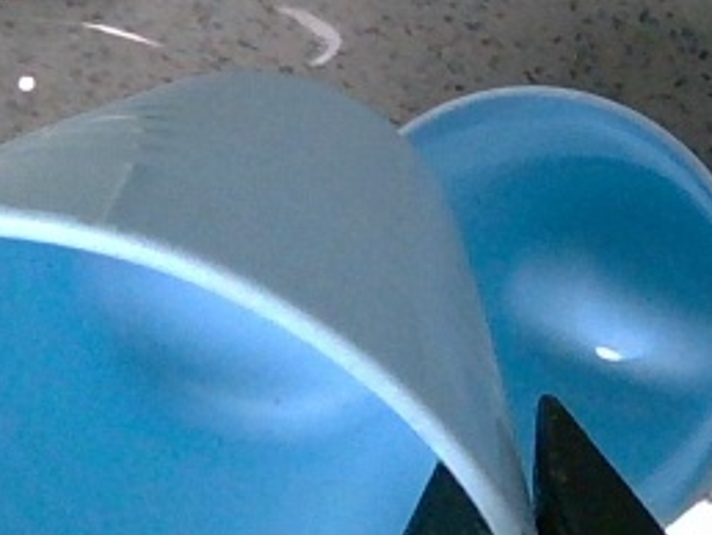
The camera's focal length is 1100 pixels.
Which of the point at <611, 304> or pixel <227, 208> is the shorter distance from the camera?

Pixel <227, 208>

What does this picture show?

It shows a close-up of two rounded containers with blue insides on a speckled grey surface, with dark gripper tips at the bottom edge.

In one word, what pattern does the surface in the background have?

Speckled

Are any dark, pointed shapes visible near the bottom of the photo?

Yes, there are.

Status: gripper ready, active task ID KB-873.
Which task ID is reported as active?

KB-873

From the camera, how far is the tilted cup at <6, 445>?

14.3 cm

